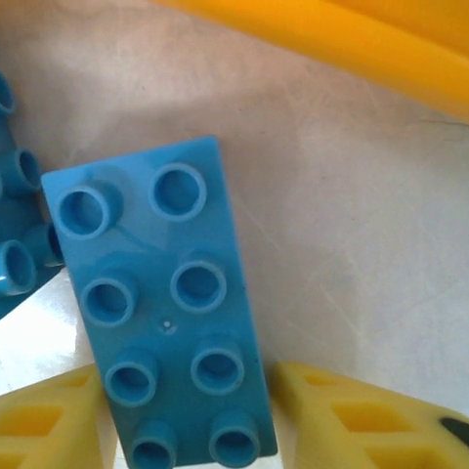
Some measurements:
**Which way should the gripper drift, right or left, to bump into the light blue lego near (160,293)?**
left

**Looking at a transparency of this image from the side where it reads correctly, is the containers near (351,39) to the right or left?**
right

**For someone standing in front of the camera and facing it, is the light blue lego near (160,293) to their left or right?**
right

